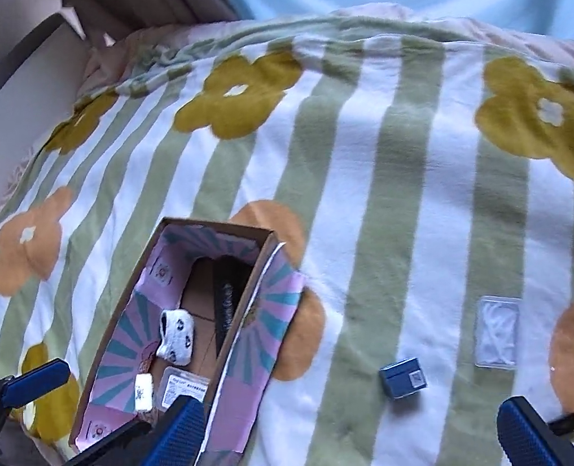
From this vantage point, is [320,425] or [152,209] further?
[152,209]

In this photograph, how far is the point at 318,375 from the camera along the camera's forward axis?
0.364 m

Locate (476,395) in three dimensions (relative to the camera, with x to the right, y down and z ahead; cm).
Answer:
(19.9, 16.8, 29.6)

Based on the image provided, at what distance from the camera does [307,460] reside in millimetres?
309

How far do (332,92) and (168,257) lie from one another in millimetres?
368

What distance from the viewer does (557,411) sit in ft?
0.813

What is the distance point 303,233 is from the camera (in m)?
0.462

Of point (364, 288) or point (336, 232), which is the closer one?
point (364, 288)

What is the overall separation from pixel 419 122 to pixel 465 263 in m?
0.214

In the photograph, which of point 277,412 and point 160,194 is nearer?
point 277,412

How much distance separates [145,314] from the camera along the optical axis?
0.404m

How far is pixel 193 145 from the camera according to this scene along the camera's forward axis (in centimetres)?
59.5

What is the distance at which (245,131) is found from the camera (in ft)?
1.862

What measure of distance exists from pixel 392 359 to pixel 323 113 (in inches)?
14.70

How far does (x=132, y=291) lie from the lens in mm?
386

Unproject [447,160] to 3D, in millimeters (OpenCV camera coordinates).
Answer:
(205, -103, 413)

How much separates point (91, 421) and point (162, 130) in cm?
53.8
